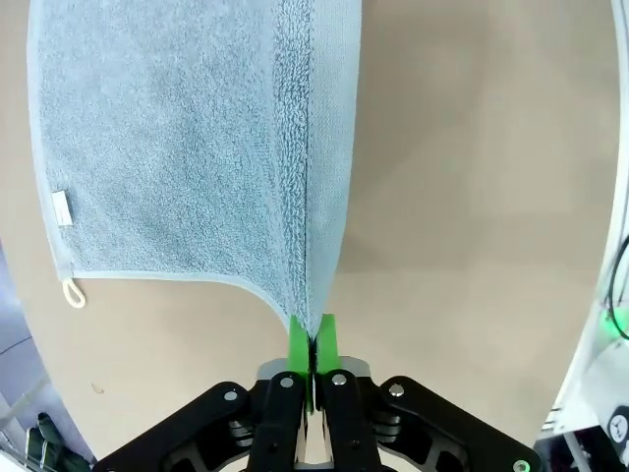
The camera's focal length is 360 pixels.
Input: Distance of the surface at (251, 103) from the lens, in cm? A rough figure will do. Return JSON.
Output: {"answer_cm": 22}
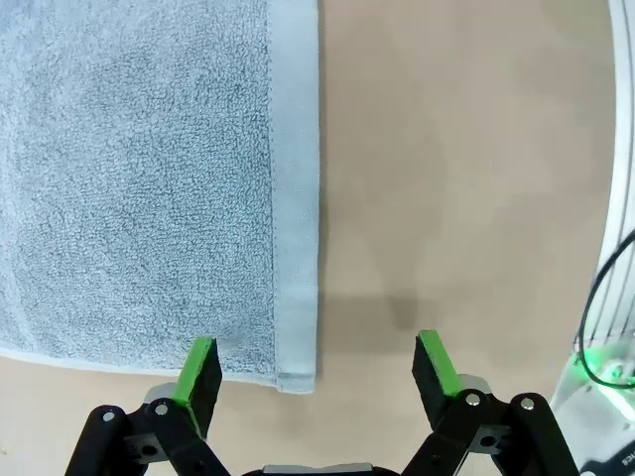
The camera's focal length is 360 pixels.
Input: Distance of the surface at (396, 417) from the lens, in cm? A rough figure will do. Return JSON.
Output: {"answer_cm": 18}
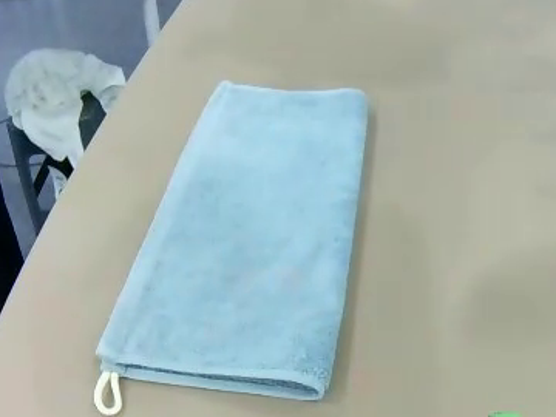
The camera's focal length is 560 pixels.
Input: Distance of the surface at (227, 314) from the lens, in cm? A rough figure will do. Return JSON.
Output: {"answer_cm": 42}
